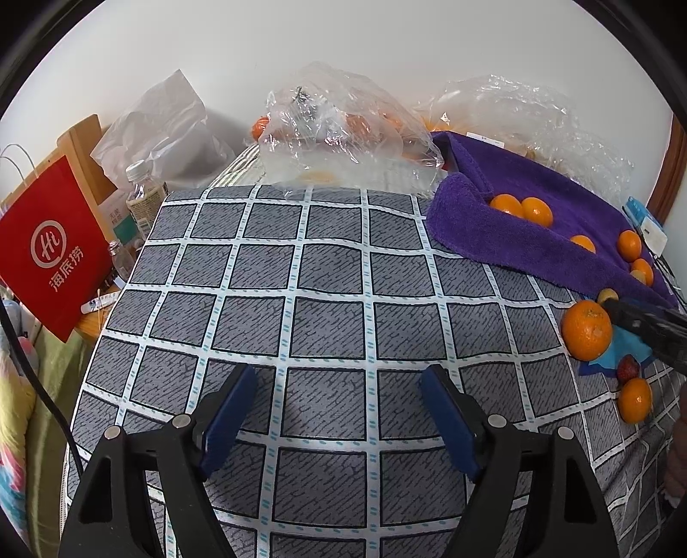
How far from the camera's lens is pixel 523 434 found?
0.061 m

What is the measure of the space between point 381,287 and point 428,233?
6.4cm

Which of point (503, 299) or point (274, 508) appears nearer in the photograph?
point (274, 508)

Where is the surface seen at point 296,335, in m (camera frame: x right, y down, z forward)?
(-0.021, 0.020, 0.131)

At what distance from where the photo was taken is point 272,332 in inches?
5.19

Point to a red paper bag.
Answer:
(47, 253)

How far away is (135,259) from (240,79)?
38.9 centimetres

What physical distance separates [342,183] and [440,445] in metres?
0.212

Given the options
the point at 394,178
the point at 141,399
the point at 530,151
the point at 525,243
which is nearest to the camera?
the point at 141,399

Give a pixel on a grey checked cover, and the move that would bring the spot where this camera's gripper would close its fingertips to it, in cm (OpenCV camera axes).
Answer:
(322, 274), offset (-0.9, -4.8, 2.6)

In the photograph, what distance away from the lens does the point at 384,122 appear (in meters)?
0.236

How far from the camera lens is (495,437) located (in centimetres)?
6.2

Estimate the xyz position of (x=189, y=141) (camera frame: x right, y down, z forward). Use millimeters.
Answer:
(-227, -235, 305)

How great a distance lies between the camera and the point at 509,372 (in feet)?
0.388

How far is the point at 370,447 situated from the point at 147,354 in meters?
0.126

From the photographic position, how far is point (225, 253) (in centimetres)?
16.3

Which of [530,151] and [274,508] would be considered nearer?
[274,508]

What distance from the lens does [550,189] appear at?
0.254 metres

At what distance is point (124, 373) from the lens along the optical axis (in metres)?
0.109
